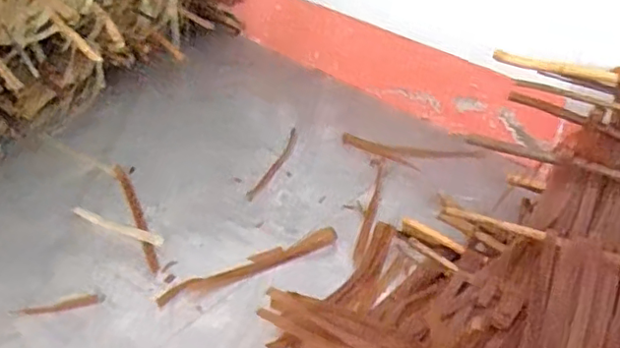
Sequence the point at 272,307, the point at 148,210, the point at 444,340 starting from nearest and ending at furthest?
the point at 444,340
the point at 272,307
the point at 148,210

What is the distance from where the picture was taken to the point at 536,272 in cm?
86.5

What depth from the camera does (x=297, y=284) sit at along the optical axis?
94.7 centimetres

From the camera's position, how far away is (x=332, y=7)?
143.4 centimetres

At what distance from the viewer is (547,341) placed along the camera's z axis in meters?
0.804

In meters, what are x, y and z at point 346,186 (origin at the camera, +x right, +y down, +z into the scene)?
(0.073, 0.024, 1.157)

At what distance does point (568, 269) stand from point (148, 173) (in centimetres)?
79.5

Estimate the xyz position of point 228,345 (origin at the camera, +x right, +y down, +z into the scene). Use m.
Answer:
(-0.119, 0.251, 0.857)

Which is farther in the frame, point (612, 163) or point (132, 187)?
point (132, 187)

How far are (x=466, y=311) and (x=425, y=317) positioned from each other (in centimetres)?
6.1

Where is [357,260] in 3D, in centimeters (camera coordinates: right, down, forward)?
(8.1, 14.7, 99.8)

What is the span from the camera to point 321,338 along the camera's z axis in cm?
87.1

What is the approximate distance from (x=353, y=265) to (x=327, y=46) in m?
0.702

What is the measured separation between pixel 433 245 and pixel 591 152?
0.967 ft

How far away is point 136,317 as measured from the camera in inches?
36.68

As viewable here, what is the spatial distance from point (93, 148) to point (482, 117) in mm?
815

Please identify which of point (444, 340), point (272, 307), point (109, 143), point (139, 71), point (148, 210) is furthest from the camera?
point (139, 71)

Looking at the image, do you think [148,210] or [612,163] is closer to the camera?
[612,163]

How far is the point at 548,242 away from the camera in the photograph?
0.873 meters

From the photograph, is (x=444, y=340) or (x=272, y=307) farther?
(x=272, y=307)

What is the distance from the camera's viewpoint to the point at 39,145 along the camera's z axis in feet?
4.019

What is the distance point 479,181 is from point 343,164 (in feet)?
0.897

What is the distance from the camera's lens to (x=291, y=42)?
5.126 ft
